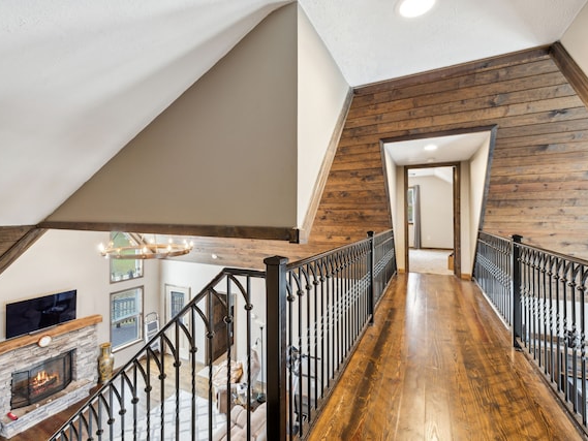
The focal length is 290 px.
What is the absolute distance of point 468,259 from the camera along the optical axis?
5.26m

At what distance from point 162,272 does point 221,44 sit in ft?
24.1

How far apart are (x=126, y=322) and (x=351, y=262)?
6.93 meters

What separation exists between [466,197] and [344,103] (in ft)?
13.0

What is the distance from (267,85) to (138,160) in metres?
1.28

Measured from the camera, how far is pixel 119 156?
2.42 m

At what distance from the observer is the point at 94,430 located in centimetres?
493

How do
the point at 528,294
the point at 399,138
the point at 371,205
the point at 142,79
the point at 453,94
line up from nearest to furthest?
1. the point at 142,79
2. the point at 528,294
3. the point at 453,94
4. the point at 399,138
5. the point at 371,205

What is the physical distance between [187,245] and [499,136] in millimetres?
4101

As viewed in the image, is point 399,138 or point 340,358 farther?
point 399,138

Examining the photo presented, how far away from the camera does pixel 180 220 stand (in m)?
2.08

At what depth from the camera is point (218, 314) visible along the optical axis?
798cm

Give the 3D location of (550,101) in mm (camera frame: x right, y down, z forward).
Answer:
(2496, -1161, 2964)

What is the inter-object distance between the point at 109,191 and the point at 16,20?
152 cm

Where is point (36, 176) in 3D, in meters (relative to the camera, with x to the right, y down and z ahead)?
(-2.10, -0.36, 2.33)

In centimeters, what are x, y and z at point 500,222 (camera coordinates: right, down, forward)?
(297, 3, 435)

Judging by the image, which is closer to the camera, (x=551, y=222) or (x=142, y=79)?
(x=142, y=79)

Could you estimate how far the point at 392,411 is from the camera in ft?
5.77

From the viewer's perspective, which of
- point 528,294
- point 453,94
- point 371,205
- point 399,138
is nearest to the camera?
point 528,294

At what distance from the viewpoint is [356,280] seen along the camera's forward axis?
102 inches

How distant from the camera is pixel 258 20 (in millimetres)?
1692

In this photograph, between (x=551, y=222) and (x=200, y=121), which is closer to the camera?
(x=200, y=121)

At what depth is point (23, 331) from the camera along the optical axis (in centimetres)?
503
